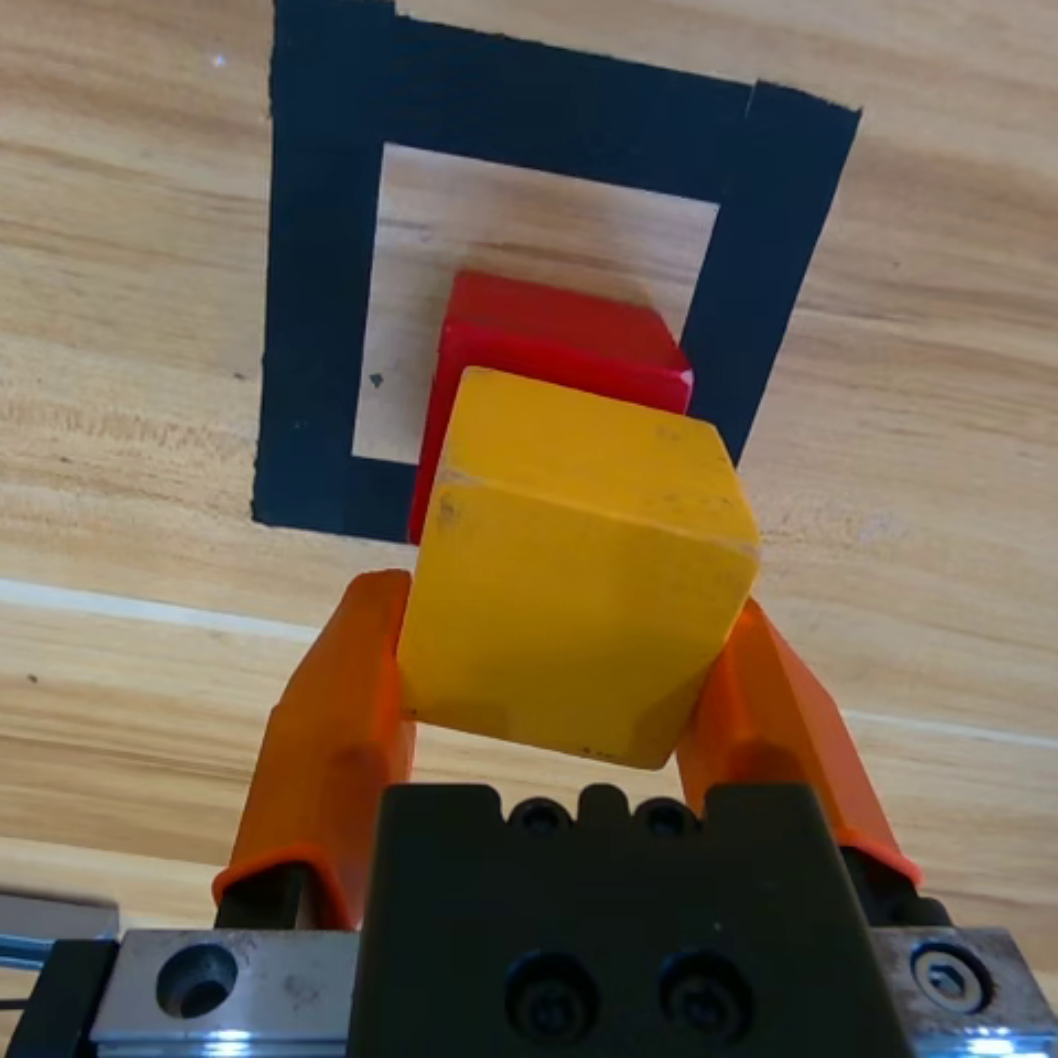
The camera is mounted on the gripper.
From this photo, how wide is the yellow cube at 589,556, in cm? About 4 cm across.
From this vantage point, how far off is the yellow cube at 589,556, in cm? I'd estimate 11 cm.
